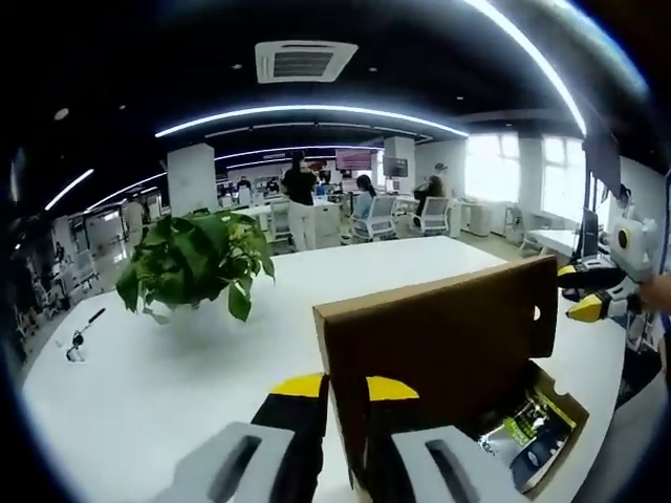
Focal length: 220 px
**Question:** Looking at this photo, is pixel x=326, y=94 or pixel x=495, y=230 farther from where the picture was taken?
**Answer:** pixel x=495, y=230

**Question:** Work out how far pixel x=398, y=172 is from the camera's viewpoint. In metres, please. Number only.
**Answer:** 3.47

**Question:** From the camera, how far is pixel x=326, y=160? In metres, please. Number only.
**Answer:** 5.44

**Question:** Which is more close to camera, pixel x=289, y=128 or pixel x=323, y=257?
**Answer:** pixel x=323, y=257

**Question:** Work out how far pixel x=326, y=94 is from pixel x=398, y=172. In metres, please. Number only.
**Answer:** 1.95

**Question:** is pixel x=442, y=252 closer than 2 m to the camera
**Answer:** yes

